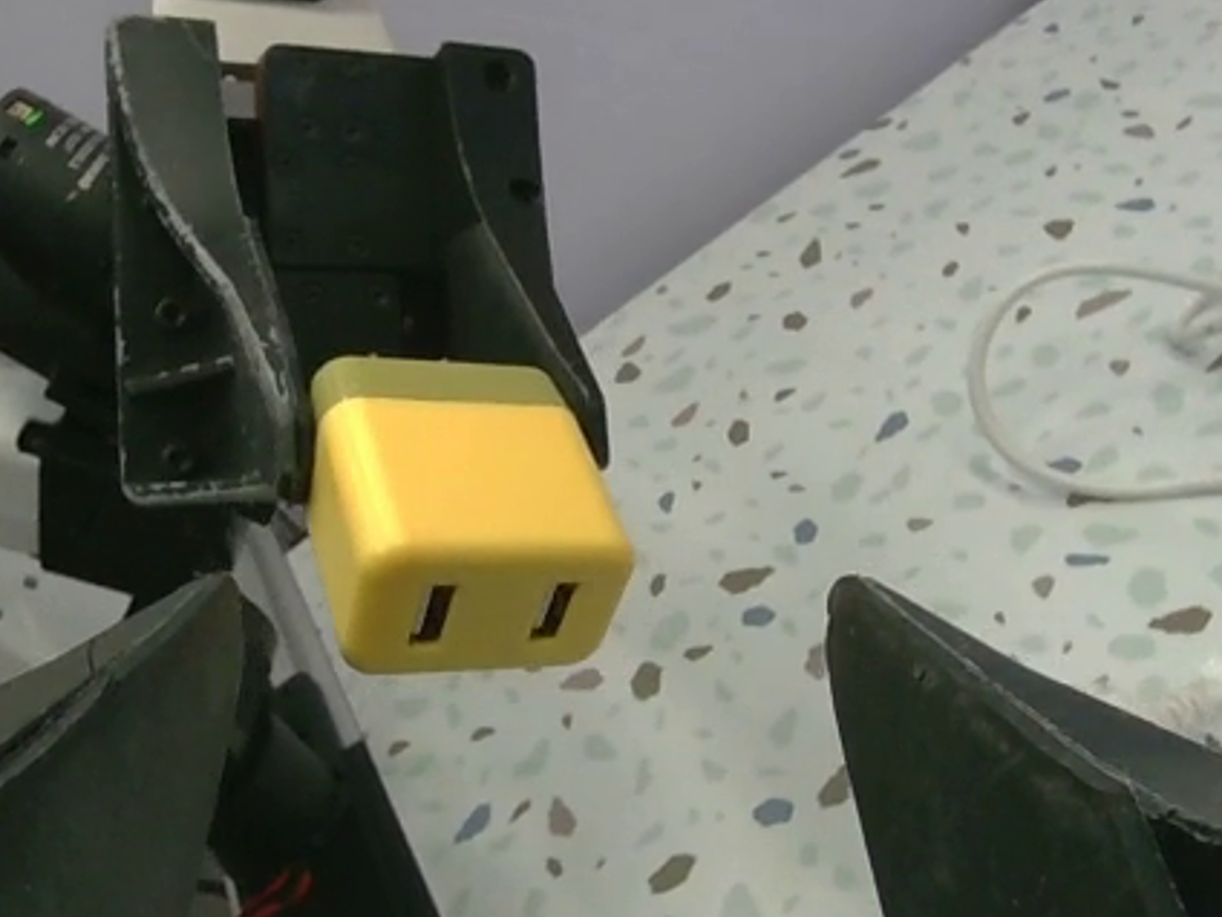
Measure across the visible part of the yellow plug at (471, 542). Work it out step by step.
Actual size ≈ 4.6 cm
Edge pixels: (471, 364), (471, 667)
Size in the image = 667 − 364 = 303 px
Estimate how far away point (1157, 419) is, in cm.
48.0
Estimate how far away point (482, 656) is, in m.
0.159
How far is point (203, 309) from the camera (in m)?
0.228
